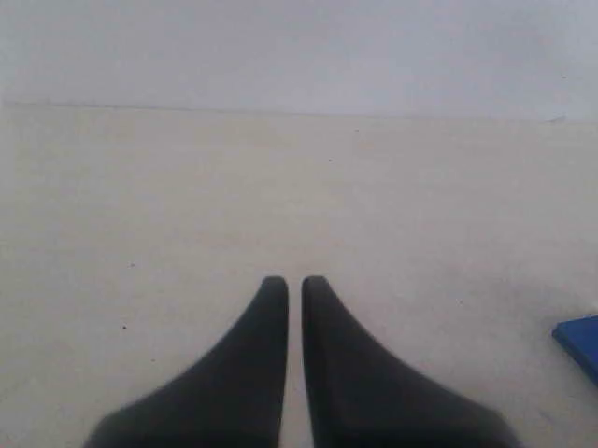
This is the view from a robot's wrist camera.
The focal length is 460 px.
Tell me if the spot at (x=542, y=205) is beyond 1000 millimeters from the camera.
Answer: No
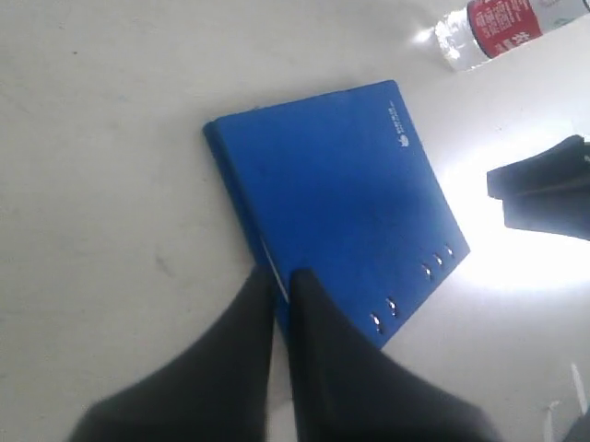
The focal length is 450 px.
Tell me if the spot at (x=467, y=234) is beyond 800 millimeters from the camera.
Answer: No
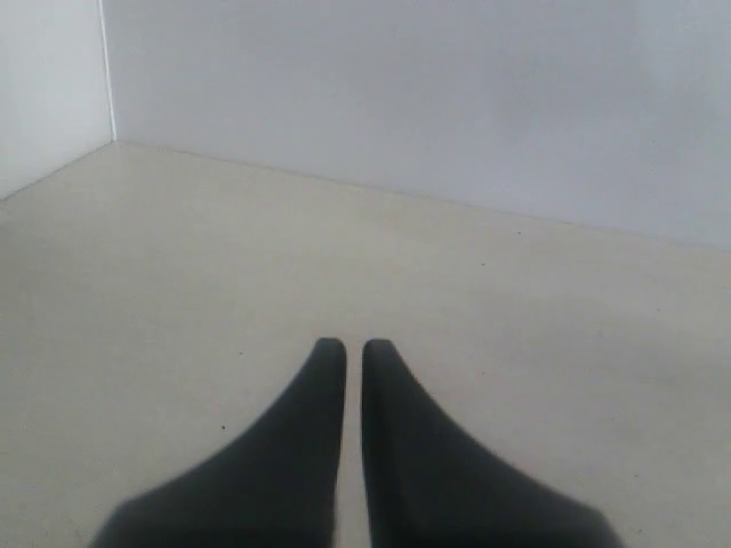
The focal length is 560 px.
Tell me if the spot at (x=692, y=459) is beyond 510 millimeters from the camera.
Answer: No
